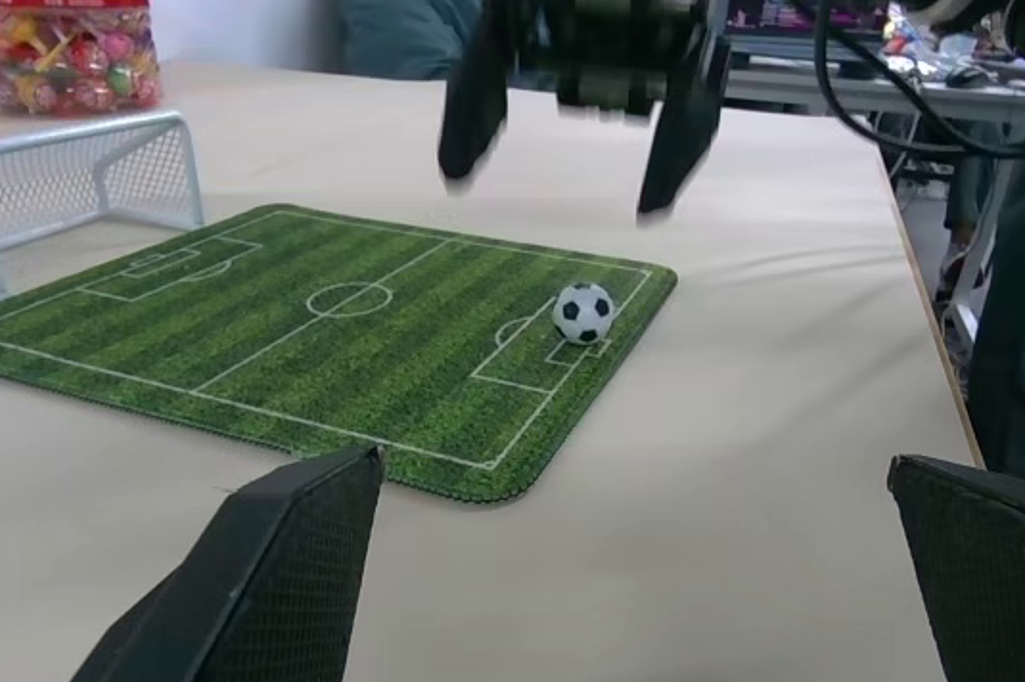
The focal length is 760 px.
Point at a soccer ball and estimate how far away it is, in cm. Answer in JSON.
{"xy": [587, 311], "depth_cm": 28.2}
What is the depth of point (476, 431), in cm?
23.0
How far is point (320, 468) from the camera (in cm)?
8.7
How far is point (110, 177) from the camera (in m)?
0.39
